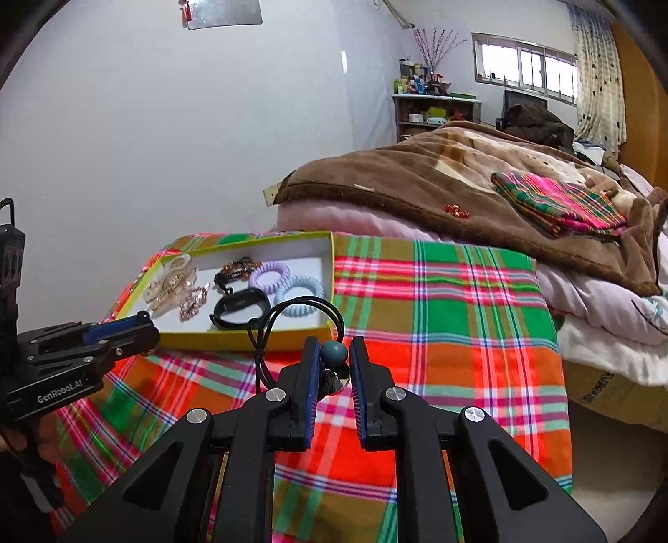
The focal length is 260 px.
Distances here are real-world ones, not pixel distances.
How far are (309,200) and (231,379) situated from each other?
1.244 ft

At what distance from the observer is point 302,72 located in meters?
1.022

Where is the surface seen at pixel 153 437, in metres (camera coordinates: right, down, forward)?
(-0.165, 0.144, 0.159)

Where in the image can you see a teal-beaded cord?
[333,353]

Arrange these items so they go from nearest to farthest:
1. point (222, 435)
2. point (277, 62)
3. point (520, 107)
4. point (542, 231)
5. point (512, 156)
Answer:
point (222, 435) < point (542, 231) < point (512, 156) < point (277, 62) < point (520, 107)

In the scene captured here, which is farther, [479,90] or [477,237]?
[479,90]

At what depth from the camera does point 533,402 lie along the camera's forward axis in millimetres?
142

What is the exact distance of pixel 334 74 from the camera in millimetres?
1193

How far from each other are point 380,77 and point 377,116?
1.187ft

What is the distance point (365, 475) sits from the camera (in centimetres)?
13.6

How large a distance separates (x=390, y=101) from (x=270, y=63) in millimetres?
1254

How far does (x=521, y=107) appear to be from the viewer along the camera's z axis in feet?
4.017

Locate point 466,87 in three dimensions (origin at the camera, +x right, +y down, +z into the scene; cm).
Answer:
(120.9, -173.9, 159.5)

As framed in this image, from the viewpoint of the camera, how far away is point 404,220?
1.369 feet

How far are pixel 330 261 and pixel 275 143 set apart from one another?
1058 millimetres

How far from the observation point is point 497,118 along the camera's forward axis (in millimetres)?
1422

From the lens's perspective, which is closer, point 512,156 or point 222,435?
point 222,435

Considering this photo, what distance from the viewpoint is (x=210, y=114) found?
0.787m
